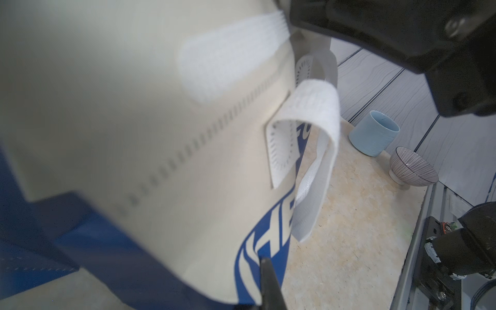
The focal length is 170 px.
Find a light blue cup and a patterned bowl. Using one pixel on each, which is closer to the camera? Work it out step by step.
Light blue cup: pixel (376, 130), depth: about 46.1 cm
Patterned bowl: pixel (412, 171), depth: about 41.2 cm
Compare the depths: 41.2 < 46.1
Answer: patterned bowl
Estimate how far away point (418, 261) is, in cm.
31.9
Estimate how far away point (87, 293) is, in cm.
16.5
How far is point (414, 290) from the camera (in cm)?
28.6
